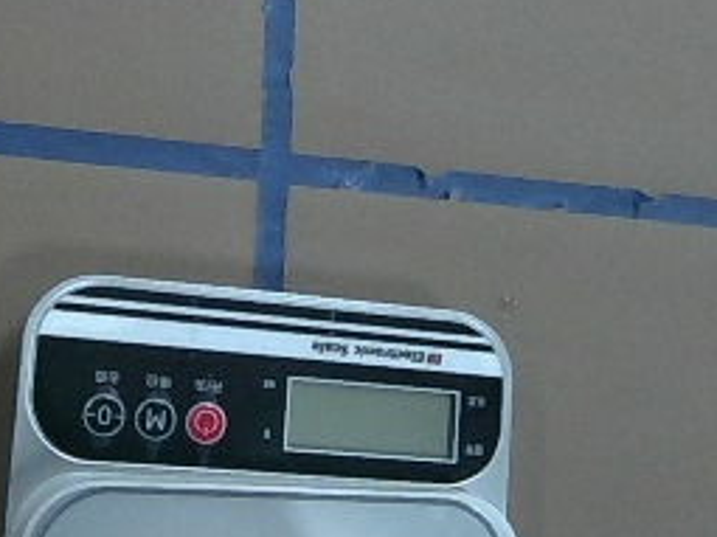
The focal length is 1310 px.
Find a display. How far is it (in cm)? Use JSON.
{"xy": [333, 414], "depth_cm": 38.3}
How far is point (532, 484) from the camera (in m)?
0.422
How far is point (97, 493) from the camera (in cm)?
35.0
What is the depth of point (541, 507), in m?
0.422
